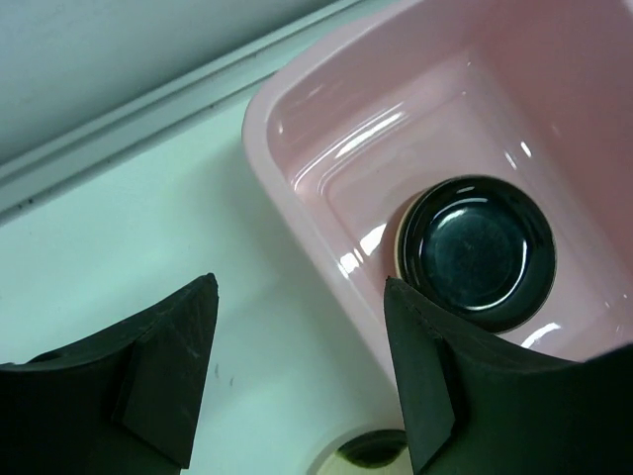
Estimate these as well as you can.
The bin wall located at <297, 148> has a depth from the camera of 358 millimetres.
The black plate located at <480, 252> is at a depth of 367 millimetres.
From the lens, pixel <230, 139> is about 377 millimetres away.
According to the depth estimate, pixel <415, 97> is 403 millimetres from the camera.
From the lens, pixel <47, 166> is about 355 millimetres away.
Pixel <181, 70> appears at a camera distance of 380 millimetres.
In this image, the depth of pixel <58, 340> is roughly 340 millimetres.
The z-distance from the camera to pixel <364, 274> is 378 millimetres.
